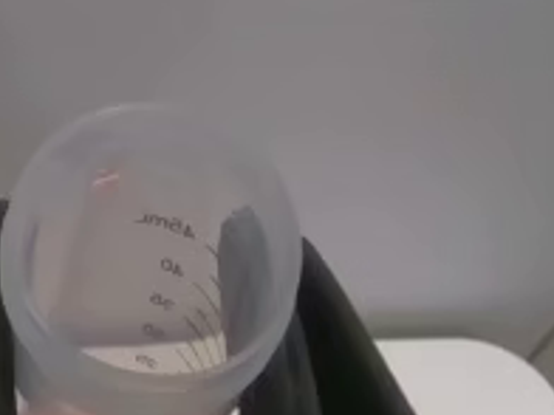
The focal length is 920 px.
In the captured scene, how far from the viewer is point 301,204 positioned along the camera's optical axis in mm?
275

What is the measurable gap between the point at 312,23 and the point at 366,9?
0.012m

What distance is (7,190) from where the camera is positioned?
0.798 feet

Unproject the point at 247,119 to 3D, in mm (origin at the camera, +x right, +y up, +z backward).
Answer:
(-9, 22, -242)

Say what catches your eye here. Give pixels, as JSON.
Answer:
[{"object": "clear graduated tube", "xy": [151, 300]}]

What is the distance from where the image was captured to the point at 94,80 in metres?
0.219

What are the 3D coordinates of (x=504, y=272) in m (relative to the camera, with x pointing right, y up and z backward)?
(0.072, -0.022, -0.327)

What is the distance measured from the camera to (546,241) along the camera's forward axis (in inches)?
12.44

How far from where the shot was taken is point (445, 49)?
0.239 metres

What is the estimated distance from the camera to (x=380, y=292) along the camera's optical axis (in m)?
0.322

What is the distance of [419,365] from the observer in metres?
0.334

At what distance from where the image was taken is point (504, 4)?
232mm

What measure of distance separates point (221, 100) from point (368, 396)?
147mm
